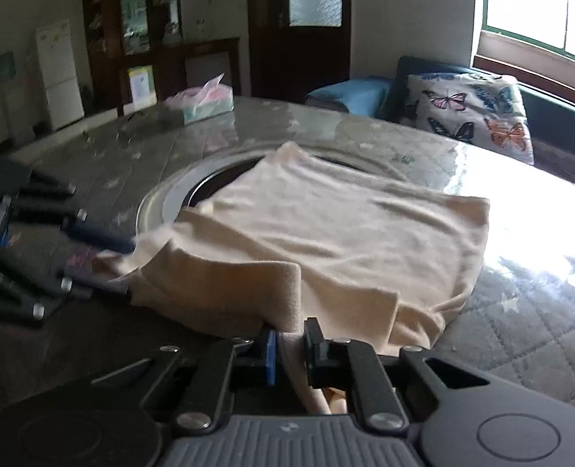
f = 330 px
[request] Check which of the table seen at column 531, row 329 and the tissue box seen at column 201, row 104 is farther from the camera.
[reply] the tissue box
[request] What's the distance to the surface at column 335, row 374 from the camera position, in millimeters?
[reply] 92 millimetres
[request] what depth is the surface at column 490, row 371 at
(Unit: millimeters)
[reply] 173 millimetres
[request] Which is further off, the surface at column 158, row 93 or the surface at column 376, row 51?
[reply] the surface at column 158, row 93
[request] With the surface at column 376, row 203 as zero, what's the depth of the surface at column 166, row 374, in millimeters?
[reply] -269 millimetres
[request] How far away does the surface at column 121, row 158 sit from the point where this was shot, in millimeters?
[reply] 471 millimetres
